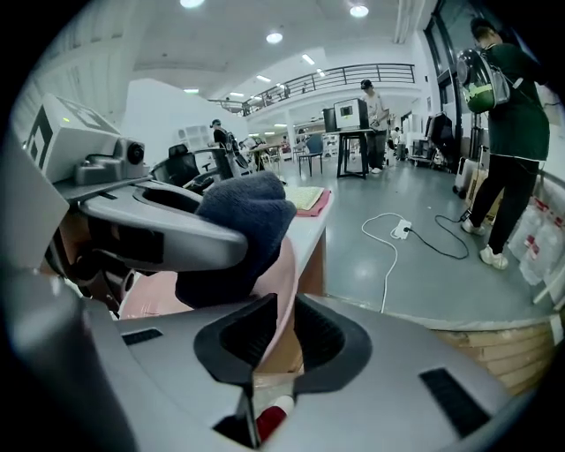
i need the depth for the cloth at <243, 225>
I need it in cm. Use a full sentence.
The cloth at <243, 225> appears at a camera distance of 9 centimeters.

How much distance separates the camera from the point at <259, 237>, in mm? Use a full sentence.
The point at <259, 237> lies at roughly 91 millimeters from the camera.

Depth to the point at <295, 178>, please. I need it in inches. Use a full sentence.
The z-distance from the camera to the point at <295, 178> is 102 inches.

